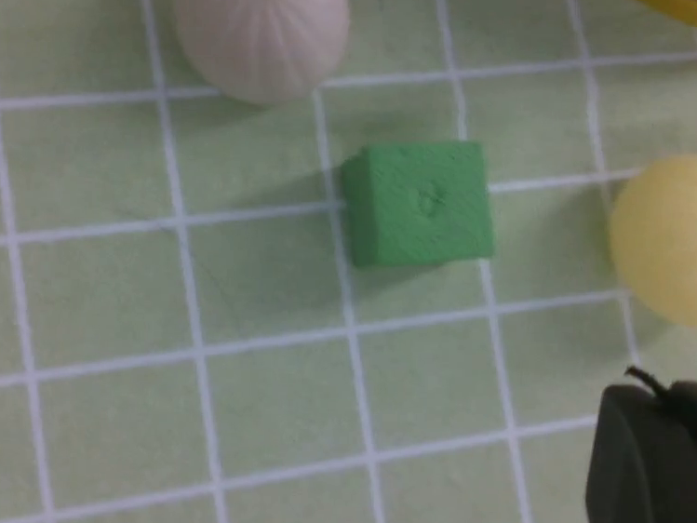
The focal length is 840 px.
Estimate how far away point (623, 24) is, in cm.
29.7
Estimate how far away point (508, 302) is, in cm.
27.7
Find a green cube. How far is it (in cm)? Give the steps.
Location: (416, 187)
Opposite edges: (348, 211), (488, 194)
Apparent span = √((488 − 348)² + (211 − 194)²) = 141 px
Physical span ≈ 4.2 cm
Distance from the camera = focal length × physical span ÷ apparent span = 840 × 4.2 ÷ 141 = 25.0 cm
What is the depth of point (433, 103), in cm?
27.8
